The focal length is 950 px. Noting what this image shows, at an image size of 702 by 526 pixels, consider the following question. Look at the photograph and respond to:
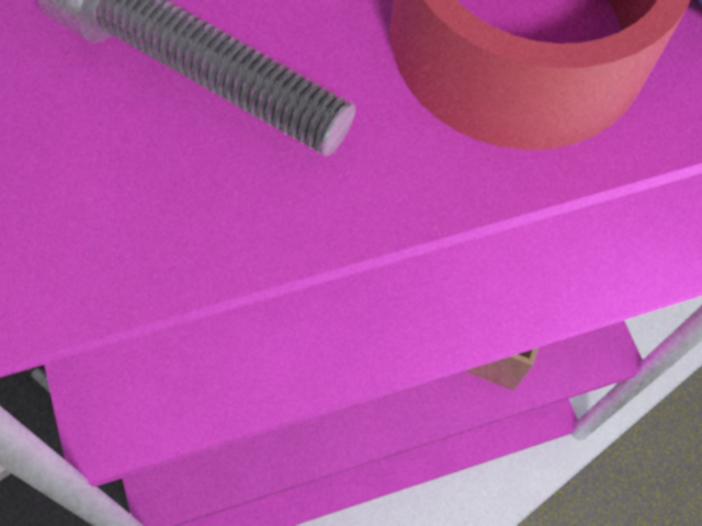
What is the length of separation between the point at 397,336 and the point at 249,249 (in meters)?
0.192

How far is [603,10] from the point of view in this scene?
34.6 cm

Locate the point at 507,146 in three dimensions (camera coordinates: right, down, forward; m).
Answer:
(0.053, -0.040, 0.321)

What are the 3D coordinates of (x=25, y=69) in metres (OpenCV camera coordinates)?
(-0.112, -0.067, 0.327)

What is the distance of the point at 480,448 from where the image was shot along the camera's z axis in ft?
2.691

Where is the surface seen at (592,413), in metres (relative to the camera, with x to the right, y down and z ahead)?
(0.198, 0.123, 0.772)

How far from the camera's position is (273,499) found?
0.797m

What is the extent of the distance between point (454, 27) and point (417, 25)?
0.020 meters

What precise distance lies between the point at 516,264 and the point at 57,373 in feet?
0.789

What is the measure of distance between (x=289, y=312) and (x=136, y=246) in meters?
0.188

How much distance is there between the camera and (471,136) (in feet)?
1.057

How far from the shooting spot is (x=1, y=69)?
0.327 m

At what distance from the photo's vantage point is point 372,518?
0.804m

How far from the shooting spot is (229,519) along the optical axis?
0.789 meters

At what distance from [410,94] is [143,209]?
100mm

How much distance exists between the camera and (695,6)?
1.144 ft

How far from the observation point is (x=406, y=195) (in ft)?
1.027
